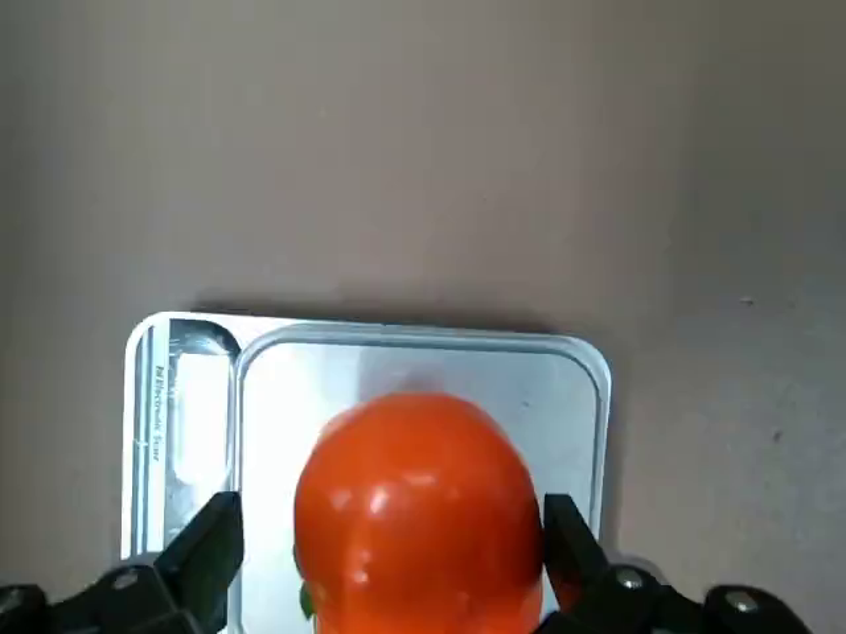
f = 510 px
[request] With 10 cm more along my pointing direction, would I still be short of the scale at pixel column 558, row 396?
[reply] no
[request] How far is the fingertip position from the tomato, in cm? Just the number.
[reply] 3.5
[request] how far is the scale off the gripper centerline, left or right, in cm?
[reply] 6.2 right
